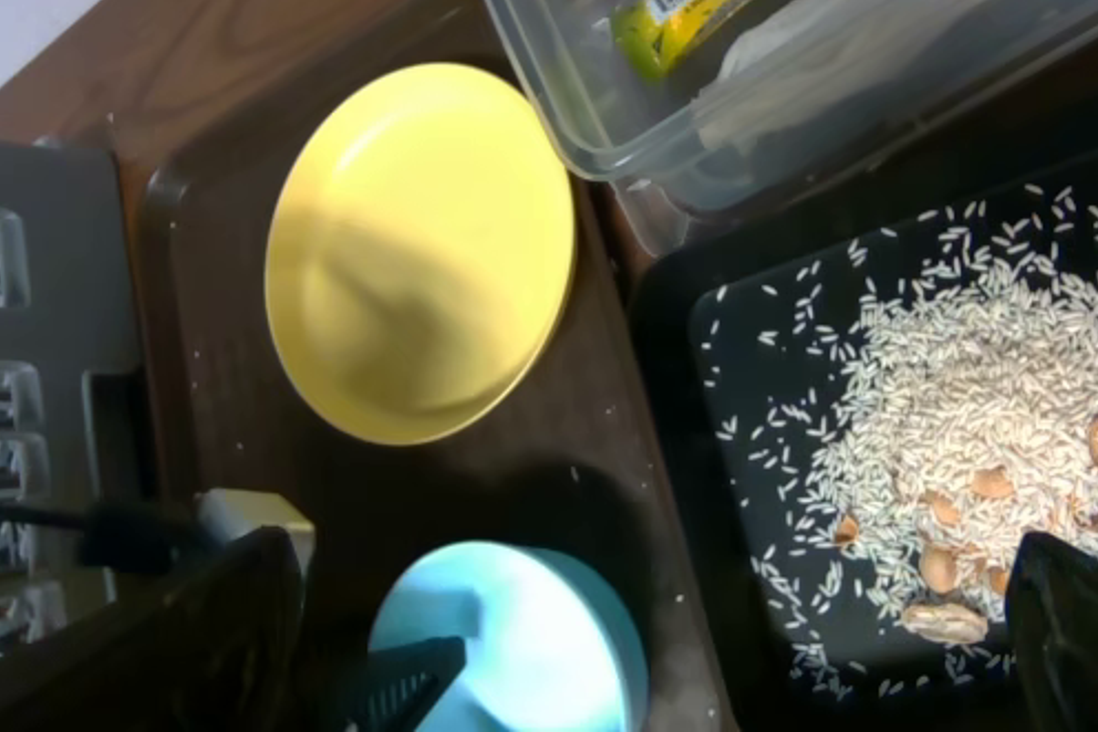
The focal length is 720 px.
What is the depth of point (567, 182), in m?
0.309
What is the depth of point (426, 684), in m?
0.278
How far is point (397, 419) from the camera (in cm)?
34.9
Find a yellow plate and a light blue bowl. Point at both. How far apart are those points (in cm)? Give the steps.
Yellow plate: pixel (421, 242), depth ≈ 35.6 cm
Light blue bowl: pixel (514, 598), depth ≈ 28.6 cm
Offset across the image ≈ 16.2 cm
Depth offset = 35.6 - 28.6 = 7.0 cm
Total distance = √(offset across the image² + depth offset²) = √(16.2² + 7.0²) = 17.6 cm
